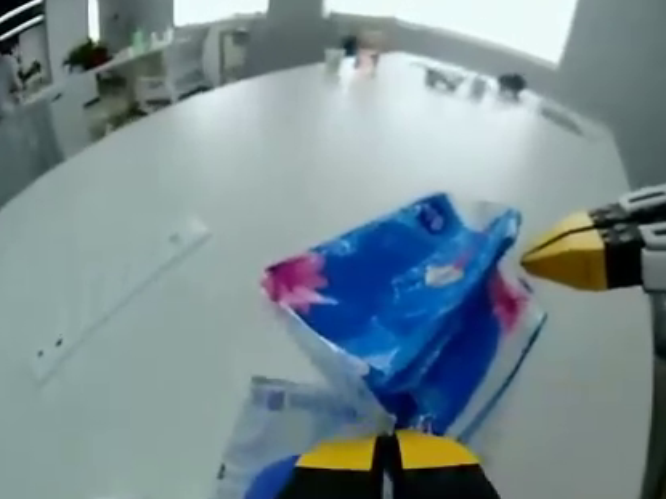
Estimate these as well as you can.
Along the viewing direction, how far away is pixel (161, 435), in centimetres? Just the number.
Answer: 23.0
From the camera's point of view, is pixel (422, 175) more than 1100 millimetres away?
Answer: no
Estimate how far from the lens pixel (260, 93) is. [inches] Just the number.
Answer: 34.6
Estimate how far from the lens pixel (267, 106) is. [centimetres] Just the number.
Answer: 78.6
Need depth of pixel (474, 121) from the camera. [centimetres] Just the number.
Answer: 79.8
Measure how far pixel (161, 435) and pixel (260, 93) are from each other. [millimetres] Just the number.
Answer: 878
